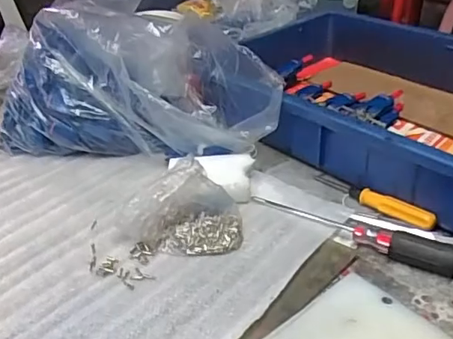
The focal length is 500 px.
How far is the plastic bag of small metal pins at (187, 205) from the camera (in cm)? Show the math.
Opposite edges: (117, 219), (241, 220)
Actual size ≈ 10.5 cm
Size in pixels = sqrt((241 - 117)^2 + (220 - 219)^2) = 124 px
Distance = focal length * actual size / size in pixels = 500 * 10.5 / 124 = 42.3 cm
